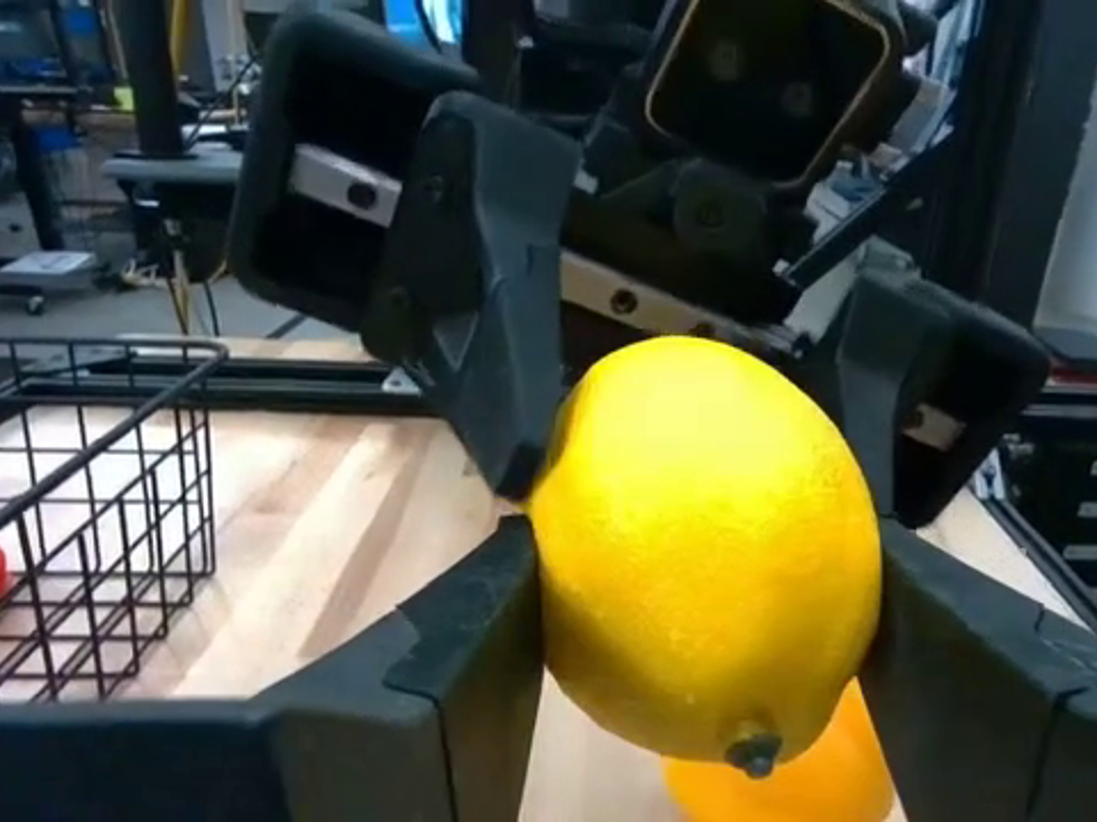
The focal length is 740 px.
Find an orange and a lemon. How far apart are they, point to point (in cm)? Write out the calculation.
Orange: at (830, 786), depth ≈ 23.2 cm
Lemon: at (702, 501), depth ≈ 8.4 cm
Offset in the image plane ≈ 12.0 cm
Depth offset = 23.2 − 8.4 = 14.8 cm
Straight-line distance = √(offset in the image plane² + depth offset²) = √(12.0² + 14.8²) = 19.1 cm
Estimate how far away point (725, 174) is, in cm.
17.5
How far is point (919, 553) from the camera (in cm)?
9.0
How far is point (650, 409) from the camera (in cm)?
9.3
